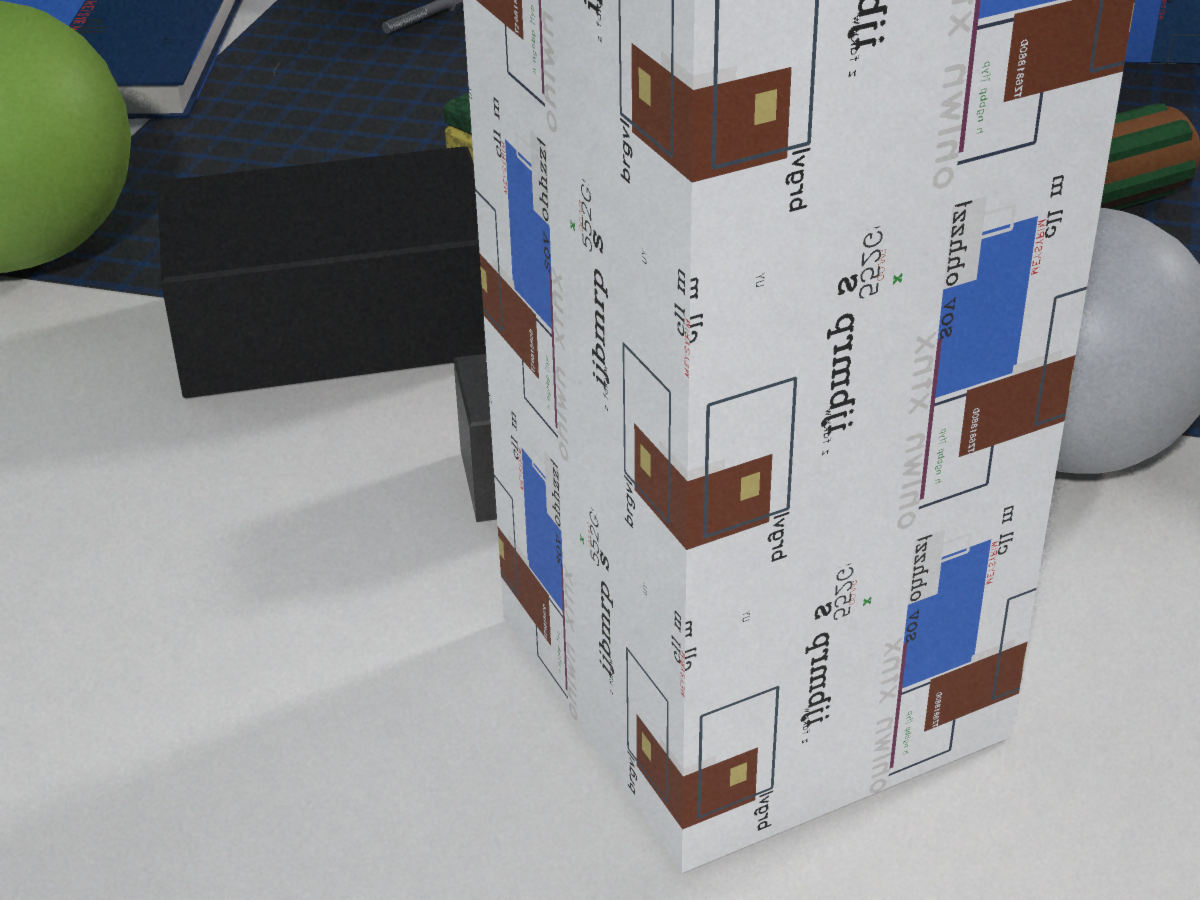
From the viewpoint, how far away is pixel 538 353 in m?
0.293

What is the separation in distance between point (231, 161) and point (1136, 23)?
28.1 centimetres

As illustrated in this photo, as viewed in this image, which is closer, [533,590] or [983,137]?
[983,137]

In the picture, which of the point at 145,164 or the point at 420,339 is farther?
the point at 145,164

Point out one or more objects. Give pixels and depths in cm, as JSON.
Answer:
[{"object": "block", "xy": [321, 270], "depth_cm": 40.7}]

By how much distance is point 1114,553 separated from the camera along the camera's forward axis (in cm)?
36.9

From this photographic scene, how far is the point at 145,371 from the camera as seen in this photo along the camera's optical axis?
1.413 feet

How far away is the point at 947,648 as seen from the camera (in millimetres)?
303

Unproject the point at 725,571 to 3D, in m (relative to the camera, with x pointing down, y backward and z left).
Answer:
(0.018, -0.266, -0.019)

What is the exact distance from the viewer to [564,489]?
0.987ft

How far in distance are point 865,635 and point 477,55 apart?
0.367 ft

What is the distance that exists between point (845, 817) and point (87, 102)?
0.262m

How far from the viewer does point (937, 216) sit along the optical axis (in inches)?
9.75

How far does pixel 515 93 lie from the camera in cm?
27.0

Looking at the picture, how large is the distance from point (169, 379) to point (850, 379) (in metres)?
0.221

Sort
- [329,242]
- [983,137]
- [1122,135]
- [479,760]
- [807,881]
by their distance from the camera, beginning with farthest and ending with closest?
[1122,135] > [329,242] > [479,760] > [807,881] > [983,137]

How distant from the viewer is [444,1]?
1.973ft

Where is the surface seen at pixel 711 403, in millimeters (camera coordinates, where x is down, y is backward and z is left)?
(-6, -247, -15)
